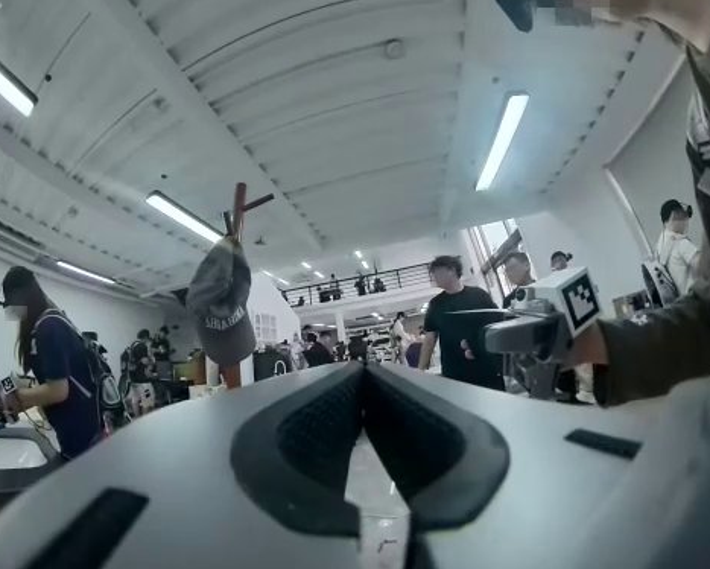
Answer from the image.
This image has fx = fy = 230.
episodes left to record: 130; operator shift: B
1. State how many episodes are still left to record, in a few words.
130 episodes
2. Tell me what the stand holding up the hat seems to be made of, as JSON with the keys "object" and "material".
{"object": "hat stand", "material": "wood"}
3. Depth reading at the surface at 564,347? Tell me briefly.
0.7ft from the camera.
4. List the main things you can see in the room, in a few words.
people, hanging cap, wooden stand, backpacks, ceiling lights, railing
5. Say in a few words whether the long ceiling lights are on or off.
switched on
